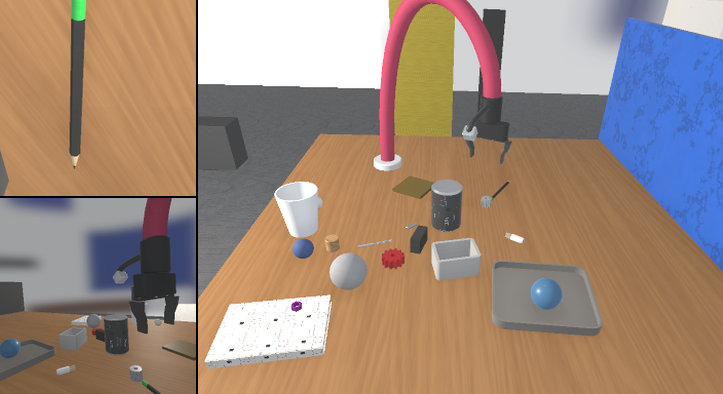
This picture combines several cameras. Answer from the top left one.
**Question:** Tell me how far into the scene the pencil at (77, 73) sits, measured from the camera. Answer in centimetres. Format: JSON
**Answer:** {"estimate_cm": 25}

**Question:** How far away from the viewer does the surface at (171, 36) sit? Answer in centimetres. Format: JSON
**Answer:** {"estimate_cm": 23}

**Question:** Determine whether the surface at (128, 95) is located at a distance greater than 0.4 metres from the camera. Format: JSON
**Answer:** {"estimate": false}

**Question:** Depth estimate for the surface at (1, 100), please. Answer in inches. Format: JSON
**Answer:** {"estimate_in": 11}

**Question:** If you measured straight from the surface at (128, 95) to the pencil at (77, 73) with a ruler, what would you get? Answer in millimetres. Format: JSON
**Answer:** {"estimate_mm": 41}

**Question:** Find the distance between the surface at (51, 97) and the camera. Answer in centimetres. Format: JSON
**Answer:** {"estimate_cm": 27}

